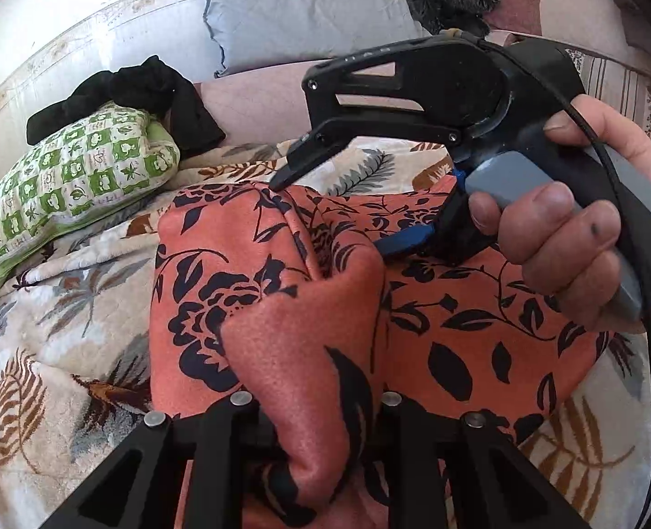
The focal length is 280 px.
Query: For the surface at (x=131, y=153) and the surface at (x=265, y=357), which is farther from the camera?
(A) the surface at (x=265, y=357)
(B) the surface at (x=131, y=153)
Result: B
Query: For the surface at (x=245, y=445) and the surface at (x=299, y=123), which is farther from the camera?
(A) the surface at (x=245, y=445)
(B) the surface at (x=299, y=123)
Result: B
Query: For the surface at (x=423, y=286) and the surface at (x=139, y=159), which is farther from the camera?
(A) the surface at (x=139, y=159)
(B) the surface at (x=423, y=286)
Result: A
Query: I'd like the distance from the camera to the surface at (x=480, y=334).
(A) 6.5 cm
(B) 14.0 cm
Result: B
